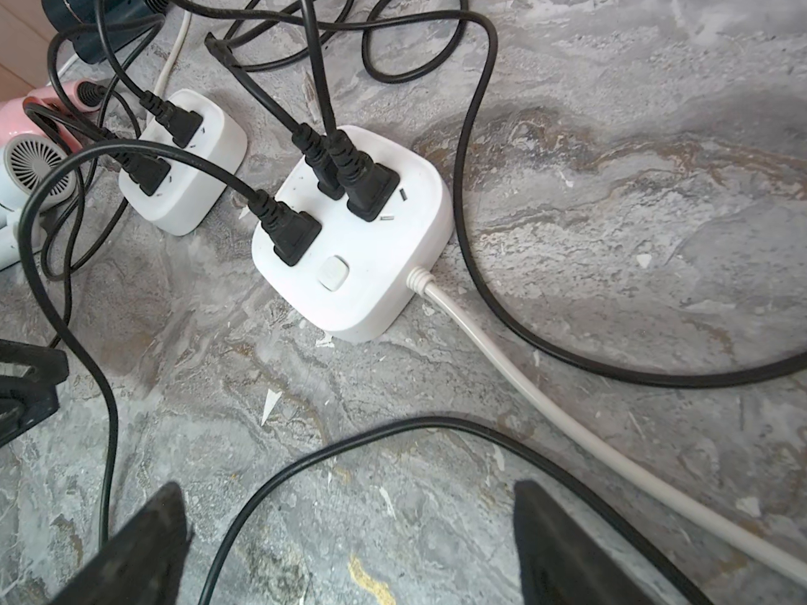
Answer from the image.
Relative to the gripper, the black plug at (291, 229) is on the left.
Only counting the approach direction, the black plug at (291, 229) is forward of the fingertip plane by 14.2 cm.
